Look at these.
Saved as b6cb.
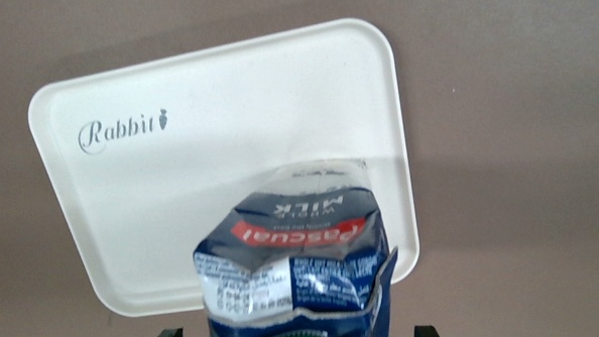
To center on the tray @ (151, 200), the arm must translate left.
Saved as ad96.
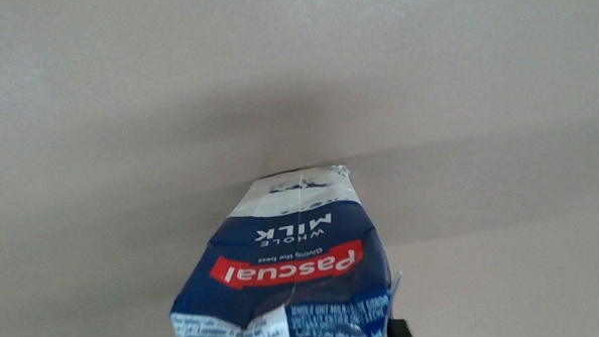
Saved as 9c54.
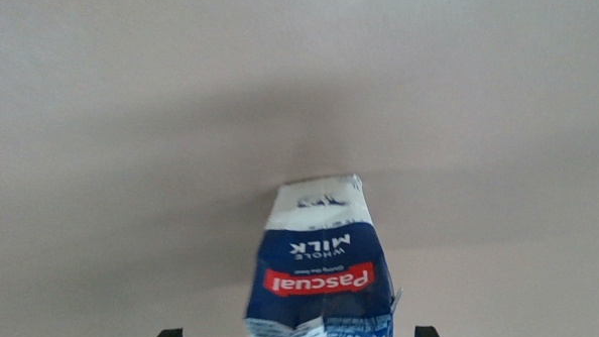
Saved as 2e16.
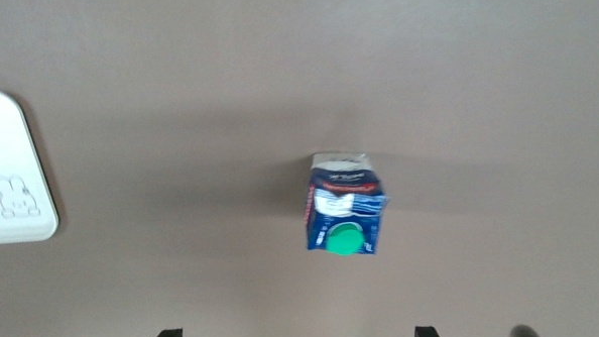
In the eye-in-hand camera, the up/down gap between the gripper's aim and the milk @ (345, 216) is 0.6 inches up.
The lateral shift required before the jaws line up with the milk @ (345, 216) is 1.2 inches right.
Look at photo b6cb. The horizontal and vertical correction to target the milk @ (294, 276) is 0.0 inches left and 1.4 inches up.
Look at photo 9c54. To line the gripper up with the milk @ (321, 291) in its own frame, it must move 0.6 inches up.
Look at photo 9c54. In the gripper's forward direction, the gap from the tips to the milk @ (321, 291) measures 0.4 inches.
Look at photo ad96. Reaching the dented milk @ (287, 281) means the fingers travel 0.1 inches left, 1.1 inches up and 0.6 inches back.
